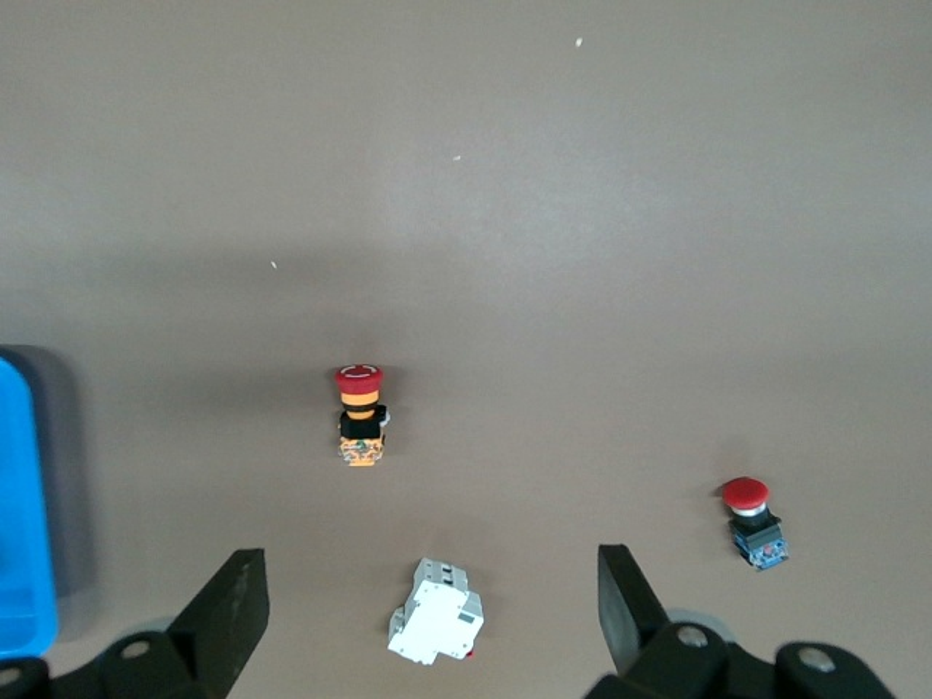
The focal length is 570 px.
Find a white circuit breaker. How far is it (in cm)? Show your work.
Pixel: (437, 615)
Edge pixels: (416, 663), (463, 570)
Apparent size = √((463 − 416)² + (663 − 570)²) = 104 px
Real size ≈ 8.9 cm
Depth = focal length × real size ÷ apparent size = 570 × 8.9 ÷ 104 = 48.8 cm
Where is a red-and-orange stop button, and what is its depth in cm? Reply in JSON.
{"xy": [361, 411], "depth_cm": 44.8}
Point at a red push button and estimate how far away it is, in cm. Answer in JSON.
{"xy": [753, 523], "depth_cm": 50.0}
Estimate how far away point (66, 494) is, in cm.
46.9
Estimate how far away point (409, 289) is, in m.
0.458
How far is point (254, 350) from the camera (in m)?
0.458
